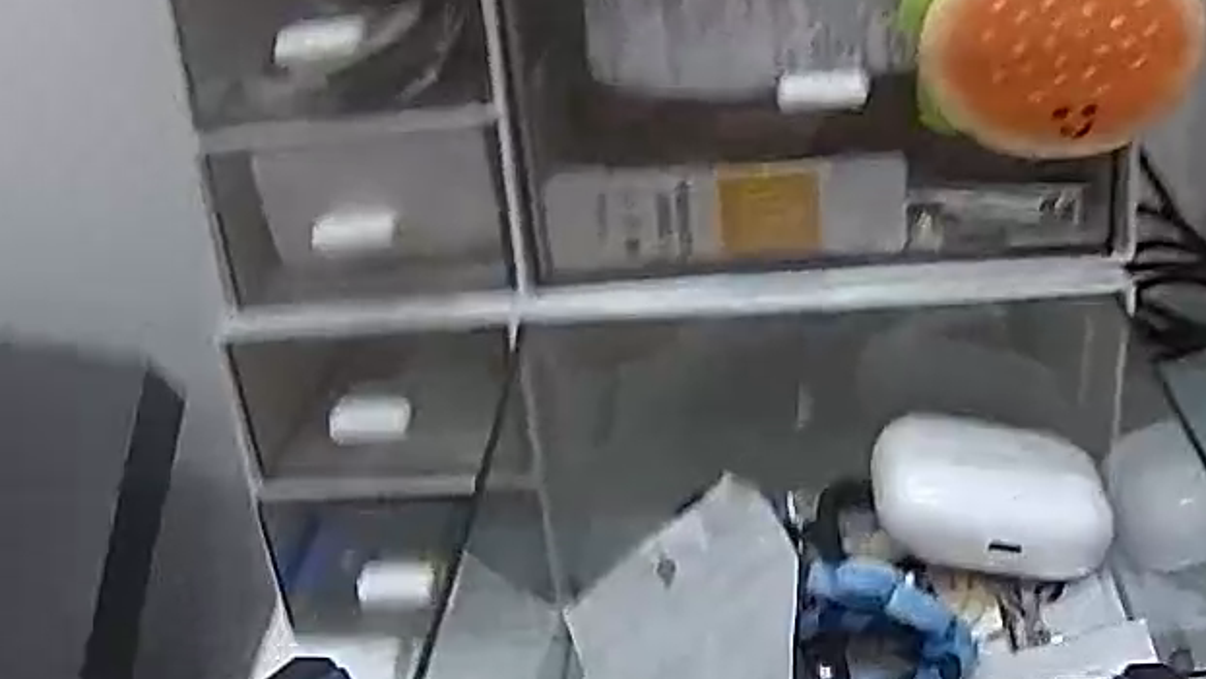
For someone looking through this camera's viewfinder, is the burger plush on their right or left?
right
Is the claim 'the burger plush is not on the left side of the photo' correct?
yes
